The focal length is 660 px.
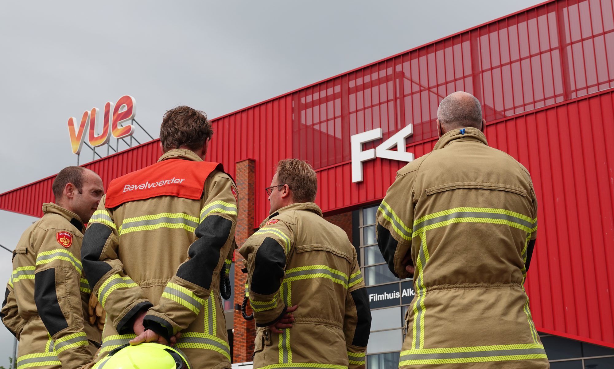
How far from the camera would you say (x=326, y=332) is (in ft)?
13.8

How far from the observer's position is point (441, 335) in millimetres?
3000

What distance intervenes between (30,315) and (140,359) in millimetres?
1849

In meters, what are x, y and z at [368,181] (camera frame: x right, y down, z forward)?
(1.88, -0.10, 20.19)

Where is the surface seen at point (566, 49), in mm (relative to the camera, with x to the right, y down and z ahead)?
(6715, -3486, 16969)

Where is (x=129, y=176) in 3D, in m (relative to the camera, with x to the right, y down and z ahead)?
(-1.05, -0.05, 3.89)

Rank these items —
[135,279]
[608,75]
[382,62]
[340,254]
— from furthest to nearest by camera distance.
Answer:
[382,62], [608,75], [340,254], [135,279]

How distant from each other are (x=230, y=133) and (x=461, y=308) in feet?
72.0

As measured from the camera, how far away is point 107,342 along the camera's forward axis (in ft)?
11.3

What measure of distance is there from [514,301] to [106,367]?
1914 mm

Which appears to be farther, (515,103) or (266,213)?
(266,213)

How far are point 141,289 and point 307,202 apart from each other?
155 centimetres

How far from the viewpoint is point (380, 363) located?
2023 centimetres

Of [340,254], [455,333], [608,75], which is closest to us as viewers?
[455,333]

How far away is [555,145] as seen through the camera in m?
16.7

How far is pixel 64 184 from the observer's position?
4.90 m

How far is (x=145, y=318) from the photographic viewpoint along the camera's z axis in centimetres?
325

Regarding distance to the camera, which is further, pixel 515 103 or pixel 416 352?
pixel 515 103

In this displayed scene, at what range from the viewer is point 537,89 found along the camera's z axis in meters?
17.4

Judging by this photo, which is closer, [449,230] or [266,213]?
[449,230]

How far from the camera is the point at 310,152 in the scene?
71.8 ft

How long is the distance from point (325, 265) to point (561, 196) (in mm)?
13432

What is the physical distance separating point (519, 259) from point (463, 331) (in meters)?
0.49
